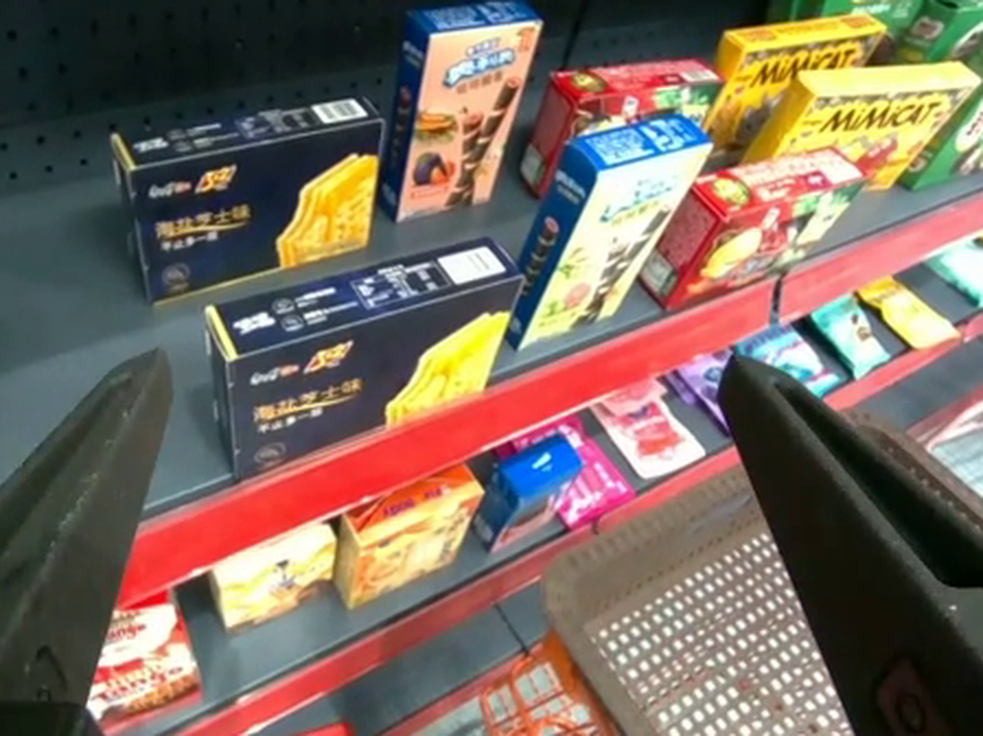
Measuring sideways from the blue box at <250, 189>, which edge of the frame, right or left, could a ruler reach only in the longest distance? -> right
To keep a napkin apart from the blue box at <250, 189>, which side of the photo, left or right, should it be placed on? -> right
